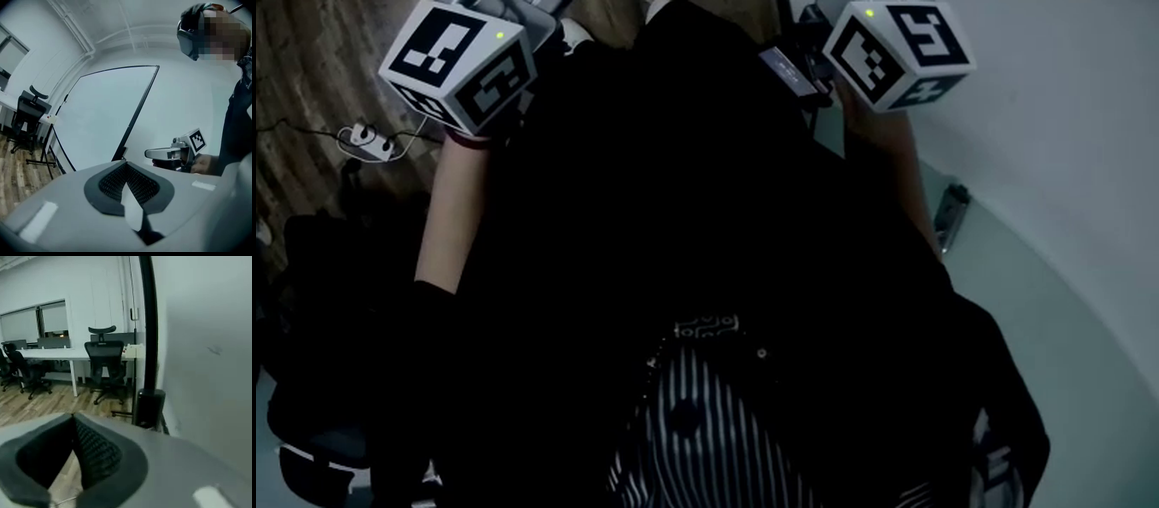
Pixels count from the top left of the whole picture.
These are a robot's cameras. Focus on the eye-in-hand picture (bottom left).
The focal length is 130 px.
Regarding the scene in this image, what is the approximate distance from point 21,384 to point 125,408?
2.06m

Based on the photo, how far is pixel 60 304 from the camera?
1989mm

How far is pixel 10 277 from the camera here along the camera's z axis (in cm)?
143.6

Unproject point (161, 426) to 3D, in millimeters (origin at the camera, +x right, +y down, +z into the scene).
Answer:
(454, 544, 1702)

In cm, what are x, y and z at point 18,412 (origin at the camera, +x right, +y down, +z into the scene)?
(-155.9, 57.3, 153.2)

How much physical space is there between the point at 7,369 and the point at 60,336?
4.315ft

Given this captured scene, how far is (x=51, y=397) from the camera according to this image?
2042 millimetres

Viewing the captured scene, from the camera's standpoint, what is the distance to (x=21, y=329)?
84.06 inches

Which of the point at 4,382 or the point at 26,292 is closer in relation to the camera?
the point at 26,292

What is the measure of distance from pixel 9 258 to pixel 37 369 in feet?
7.68

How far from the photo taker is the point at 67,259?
151.2 cm

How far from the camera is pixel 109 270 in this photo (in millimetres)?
1695

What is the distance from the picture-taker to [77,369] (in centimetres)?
251.8

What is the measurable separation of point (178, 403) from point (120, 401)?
3.108 ft

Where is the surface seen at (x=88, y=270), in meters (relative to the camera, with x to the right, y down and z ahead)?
(-0.496, -1.909, 1.667)

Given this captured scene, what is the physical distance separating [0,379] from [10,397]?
3.777ft

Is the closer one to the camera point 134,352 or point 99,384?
point 134,352

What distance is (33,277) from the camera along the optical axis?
156.1 centimetres

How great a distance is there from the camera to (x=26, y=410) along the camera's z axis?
1608 millimetres

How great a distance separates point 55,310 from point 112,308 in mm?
1196

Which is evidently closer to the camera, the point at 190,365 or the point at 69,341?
the point at 190,365
